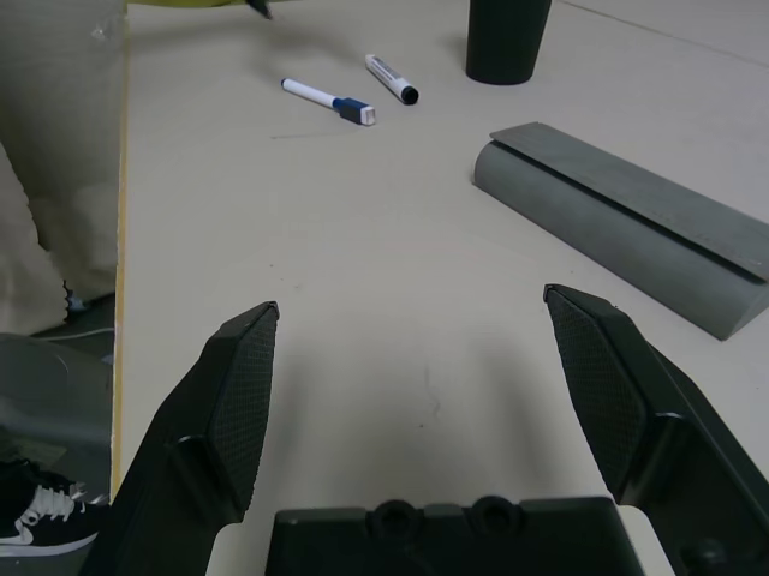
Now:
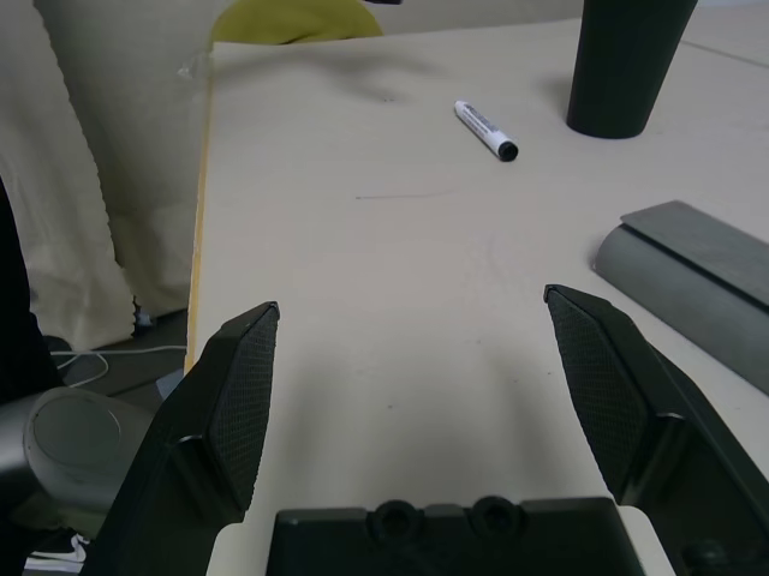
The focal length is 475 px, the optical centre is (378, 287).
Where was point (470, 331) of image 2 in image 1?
[369, 235]
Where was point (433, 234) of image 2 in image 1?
[340, 164]
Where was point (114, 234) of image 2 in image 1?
[36, 216]
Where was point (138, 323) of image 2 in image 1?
[71, 308]
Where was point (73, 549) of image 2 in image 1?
[18, 532]
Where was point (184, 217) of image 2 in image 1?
[111, 196]
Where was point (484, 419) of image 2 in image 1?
[378, 295]
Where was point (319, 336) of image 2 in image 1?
[237, 247]
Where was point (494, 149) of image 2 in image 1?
[397, 93]
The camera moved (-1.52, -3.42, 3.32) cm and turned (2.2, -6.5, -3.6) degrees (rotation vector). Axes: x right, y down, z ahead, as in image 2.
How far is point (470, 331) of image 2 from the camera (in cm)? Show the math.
Match in image 1: (369, 235)
Lens distortion: small
Corrected for the turn = (369, 235) rotated by (-2.2, 6.5, 3.6) degrees = (426, 254)
Disparity in y = 254 - 331 = -77 px
Pixels from centre = 254 - 287 = -33 px
Depth = (focal length * move down - pixels from centre * move ahead) / disparity = (475 * (-3.42) - (-33) * 3.32) / (-77) = (-1624.5 - (-109.56)) / (-77) = -1514.94 / (-77) = 19.7 cm
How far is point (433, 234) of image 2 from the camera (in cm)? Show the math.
Match in image 1: (340, 164)
Lens distortion: small
Corrected for the turn = (340, 164) rotated by (-2.2, 6.5, 3.6) degrees = (401, 183)
Disparity in y = 183 - 234 = -51 px
Pixels from centre = 183 - 287 = -104 px
Depth = (focal length * move down - pixels from centre * move ahead) / disparity = (475 * (-3.42) - (-104) * 3.32) / (-51) = (-1624.5 - (-345.28)) / (-51) = -1279.22 / (-51) = 25.1 cm
